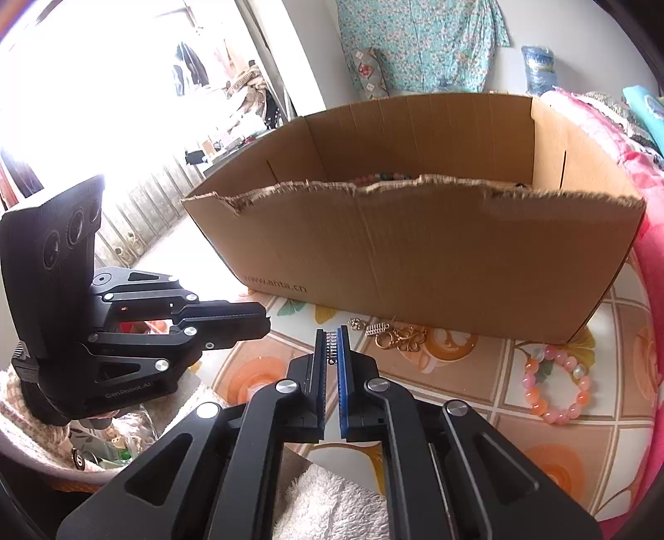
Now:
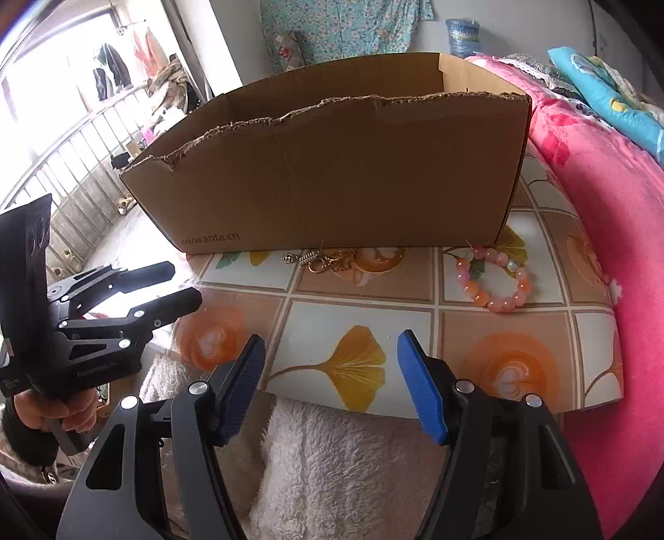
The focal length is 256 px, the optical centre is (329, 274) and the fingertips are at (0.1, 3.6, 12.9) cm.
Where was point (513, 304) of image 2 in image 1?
[568, 417]
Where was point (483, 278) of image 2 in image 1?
[547, 383]
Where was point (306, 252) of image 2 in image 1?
[375, 321]
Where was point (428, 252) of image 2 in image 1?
[500, 345]
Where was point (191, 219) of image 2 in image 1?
[256, 261]
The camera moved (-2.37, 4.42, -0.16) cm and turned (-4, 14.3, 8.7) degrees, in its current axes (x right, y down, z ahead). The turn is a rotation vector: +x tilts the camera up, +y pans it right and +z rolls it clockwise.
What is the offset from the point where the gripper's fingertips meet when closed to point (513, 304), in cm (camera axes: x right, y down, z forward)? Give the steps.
In image 1: (568, 417)
Lens distortion: too large to triangulate
Depth by eye ≈ 12.6 cm
Right of the camera ≈ 11.3 cm
Down from the camera ≈ 1.8 cm
Offset = (right, down, depth) − fingertips = (11.3, 1.8, 12.6) − (0.1, 3.6, 12.9) = (11.2, -1.8, -0.3) cm
Would the fingertips close on that exact spot? no
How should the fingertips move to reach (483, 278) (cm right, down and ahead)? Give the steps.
In image 1: (547, 383)
Lens distortion: too large to triangulate
Depth by eye ≈ 14.7 cm
Right of the camera ≈ 10.2 cm
Down from the camera ≈ 0.3 cm
Offset = (right, down, depth) − fingertips = (10.2, 0.3, 14.7) − (0.1, 3.6, 12.9) = (10.1, -3.3, 1.8) cm
Would the fingertips close on that exact spot? no
